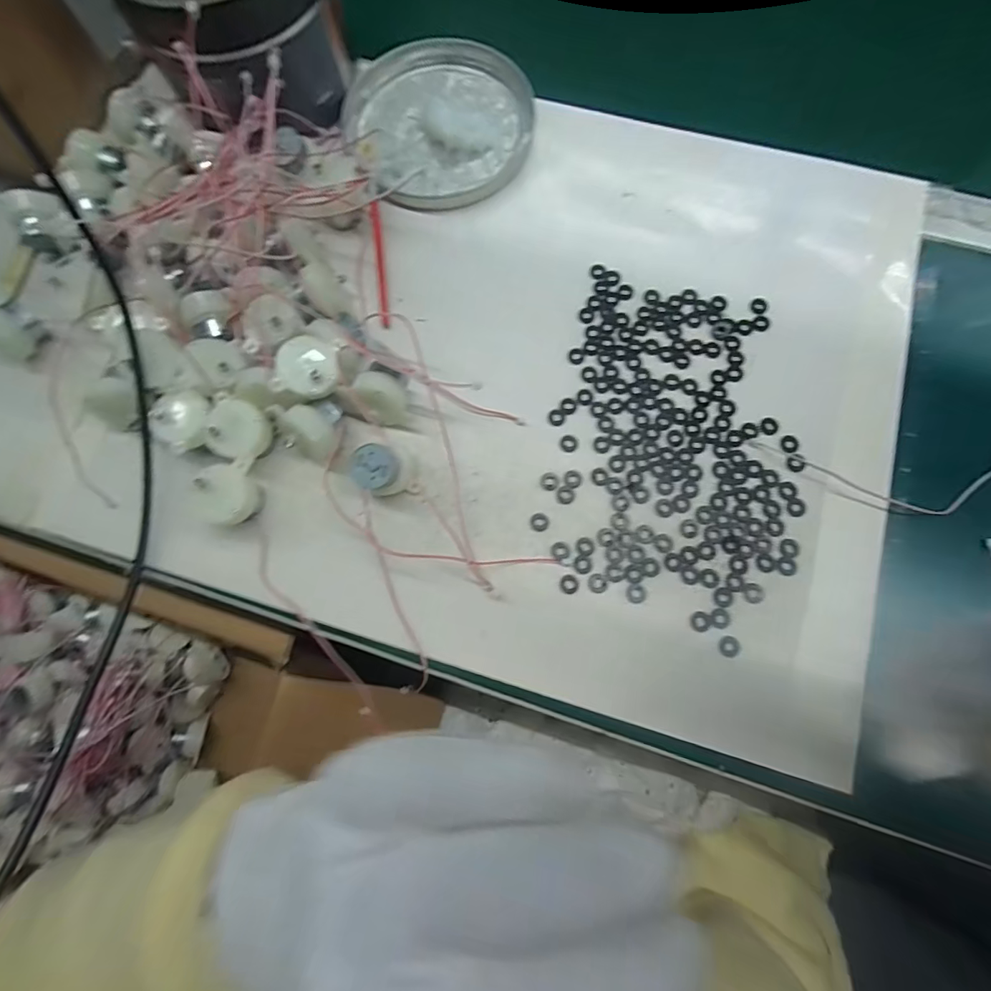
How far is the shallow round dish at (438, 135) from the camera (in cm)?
32.4
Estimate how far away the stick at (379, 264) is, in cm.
29.6
